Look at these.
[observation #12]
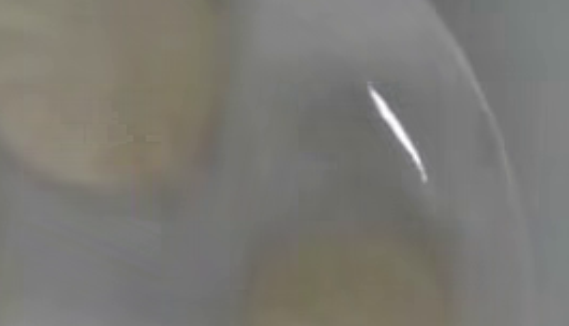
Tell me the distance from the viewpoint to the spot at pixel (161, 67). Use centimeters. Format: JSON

{"result_cm": 24.5}

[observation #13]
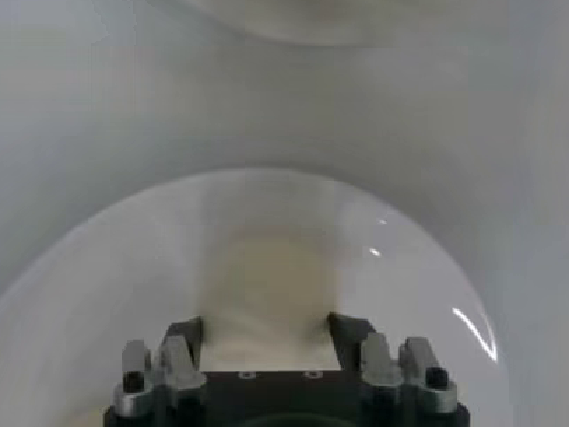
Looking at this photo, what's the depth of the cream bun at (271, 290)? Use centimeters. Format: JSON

{"result_cm": 25.8}

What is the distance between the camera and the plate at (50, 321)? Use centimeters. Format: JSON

{"result_cm": 21.3}

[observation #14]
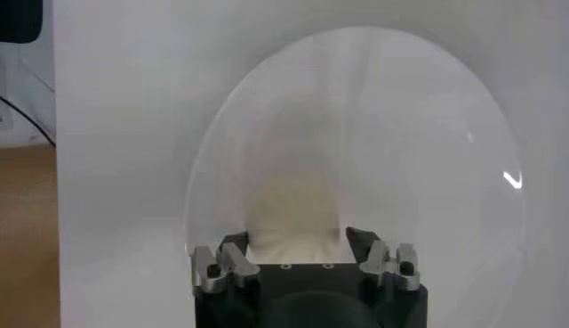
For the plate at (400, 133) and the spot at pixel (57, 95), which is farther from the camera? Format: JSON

{"result": "plate at (400, 133)"}

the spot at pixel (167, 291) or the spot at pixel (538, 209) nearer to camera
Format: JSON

{"result": "spot at pixel (167, 291)"}

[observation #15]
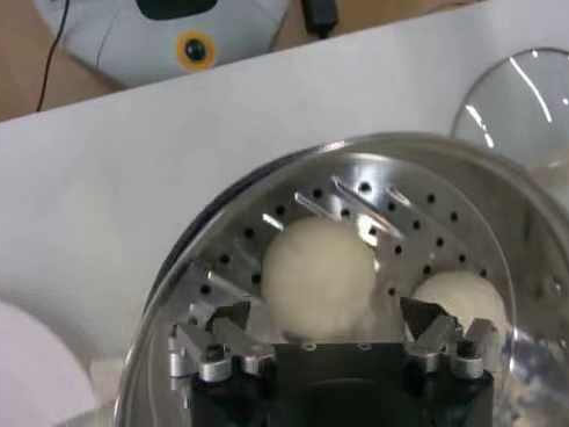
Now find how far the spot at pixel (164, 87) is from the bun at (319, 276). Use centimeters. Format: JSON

{"result_cm": 25.6}

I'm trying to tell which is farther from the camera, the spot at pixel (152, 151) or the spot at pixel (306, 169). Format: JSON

{"result": "spot at pixel (152, 151)"}

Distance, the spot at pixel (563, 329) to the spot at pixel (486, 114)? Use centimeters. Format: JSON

{"result_cm": 29.2}

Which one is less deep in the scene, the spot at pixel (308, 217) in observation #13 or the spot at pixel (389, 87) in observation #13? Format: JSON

{"result": "spot at pixel (308, 217) in observation #13"}

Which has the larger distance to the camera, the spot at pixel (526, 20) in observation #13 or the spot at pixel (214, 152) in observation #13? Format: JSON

{"result": "spot at pixel (526, 20) in observation #13"}

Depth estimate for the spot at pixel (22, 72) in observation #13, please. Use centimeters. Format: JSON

{"result_cm": 23.2}

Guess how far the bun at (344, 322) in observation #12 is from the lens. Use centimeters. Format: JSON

{"result_cm": 25.8}

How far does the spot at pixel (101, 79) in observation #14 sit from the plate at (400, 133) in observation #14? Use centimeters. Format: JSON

{"result_cm": 25.5}

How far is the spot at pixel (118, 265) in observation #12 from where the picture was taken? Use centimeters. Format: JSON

{"result_cm": 24.0}

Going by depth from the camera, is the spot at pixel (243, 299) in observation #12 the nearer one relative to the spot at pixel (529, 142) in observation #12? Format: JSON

{"result": true}

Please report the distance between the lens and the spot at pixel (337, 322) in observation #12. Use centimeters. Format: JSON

{"result_cm": 25.7}

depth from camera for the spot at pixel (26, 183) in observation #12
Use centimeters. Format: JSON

{"result_cm": 23.4}

